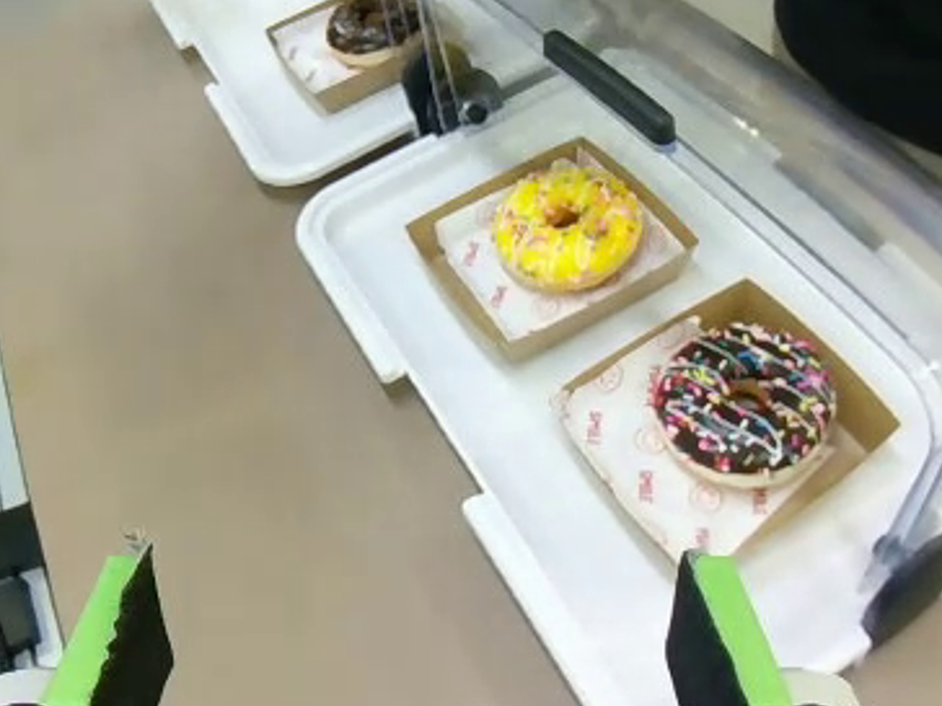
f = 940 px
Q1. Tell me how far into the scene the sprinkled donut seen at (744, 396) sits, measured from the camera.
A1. 45.3 centimetres

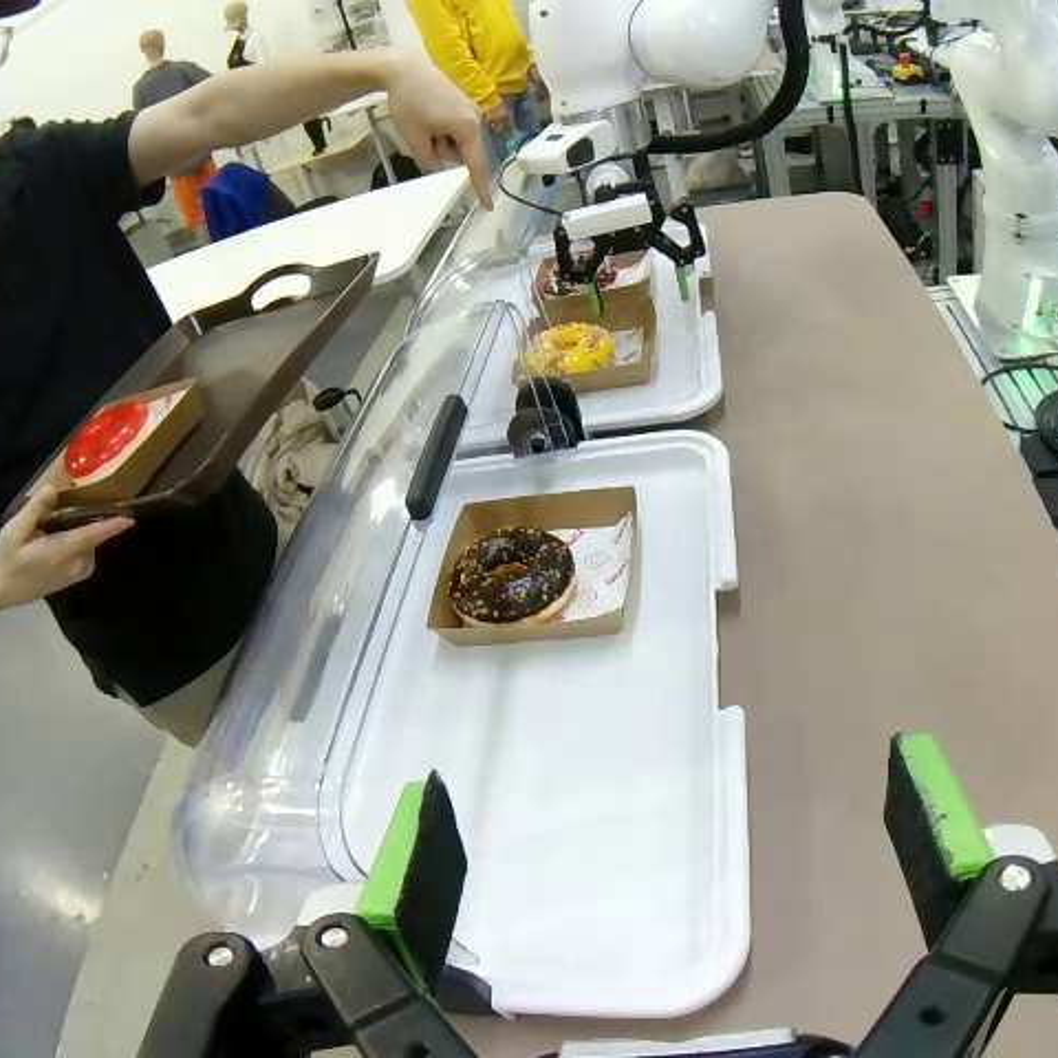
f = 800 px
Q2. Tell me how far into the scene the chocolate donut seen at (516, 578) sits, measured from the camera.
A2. 56.7 centimetres

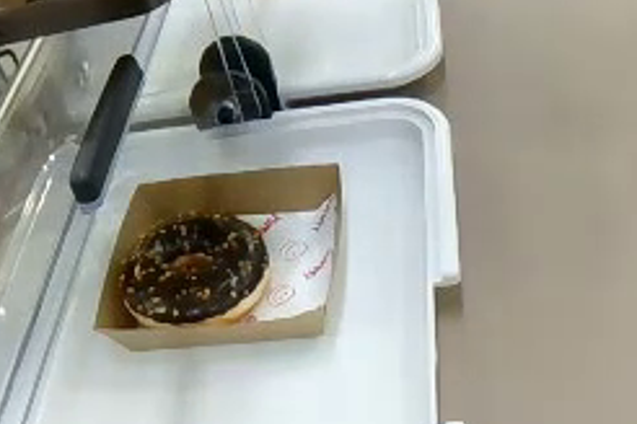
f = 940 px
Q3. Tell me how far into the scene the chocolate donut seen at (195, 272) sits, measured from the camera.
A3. 56.8 centimetres

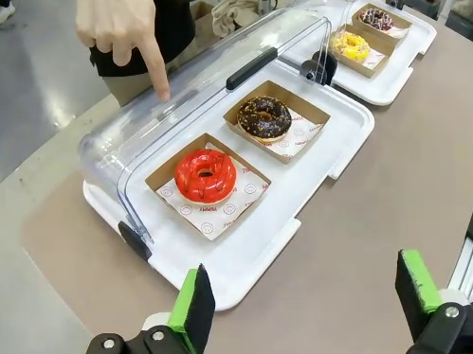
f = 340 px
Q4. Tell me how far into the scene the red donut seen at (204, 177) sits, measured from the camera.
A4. 52.4 centimetres

